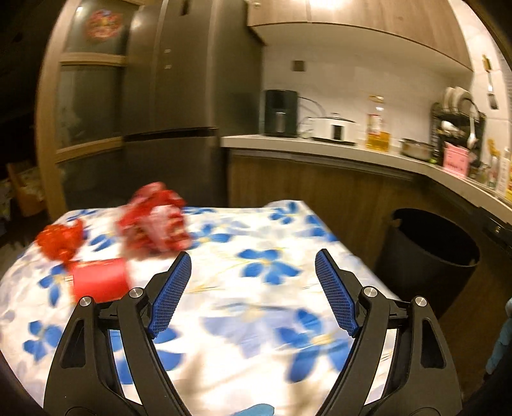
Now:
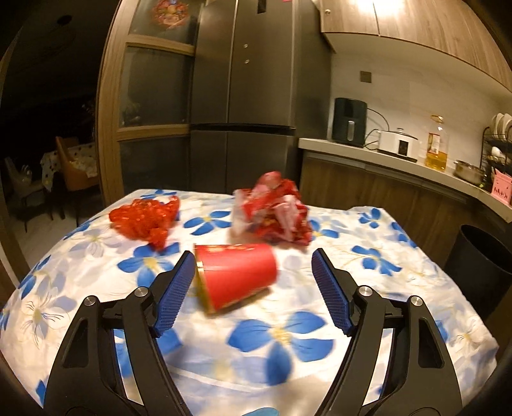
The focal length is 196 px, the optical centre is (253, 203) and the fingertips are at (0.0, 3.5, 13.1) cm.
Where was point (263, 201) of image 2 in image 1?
[132, 216]
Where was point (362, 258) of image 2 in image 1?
[246, 264]
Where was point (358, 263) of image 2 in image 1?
[237, 271]
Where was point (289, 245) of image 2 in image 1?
[169, 255]
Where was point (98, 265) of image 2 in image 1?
[27, 285]
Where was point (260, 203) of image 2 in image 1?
[131, 217]
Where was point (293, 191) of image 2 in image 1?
[172, 200]
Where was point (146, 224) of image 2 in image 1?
[56, 246]
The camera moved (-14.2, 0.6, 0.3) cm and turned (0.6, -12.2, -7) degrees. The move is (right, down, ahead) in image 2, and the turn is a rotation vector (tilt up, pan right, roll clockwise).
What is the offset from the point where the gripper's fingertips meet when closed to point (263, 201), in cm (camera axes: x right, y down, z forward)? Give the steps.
Match in image 1: (132, 216)
Lens distortion: too large to triangulate
Estimated depth ≈ 28.4 cm
Right of the camera = (x - centre x) · depth / focal length = (263 - 253) · 28.4 / 196 = 1.4 cm
Down from the camera = (y - centre y) · depth / focal length = (201 - 203) · 28.4 / 196 = -0.3 cm
Offset = (right, down, depth) - fingertips = (1.4, -0.3, 28.4) - (0.0, 3.5, 13.1) = (1.4, -3.8, 15.3) cm
Between the fingers? no
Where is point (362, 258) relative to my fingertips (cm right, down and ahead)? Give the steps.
Match in image 1: (246, 264)
Lens distortion: too large to triangulate
Estimated depth ≈ 27.8 cm
Right of the camera ≈ 18.0 cm
Down from the camera ≈ 9.0 cm
Offset = (right, down, depth) - fingertips = (18.0, 9.0, 27.8) - (0.0, 3.5, 13.1) = (18.0, 5.5, 14.7) cm
Between the fingers? no
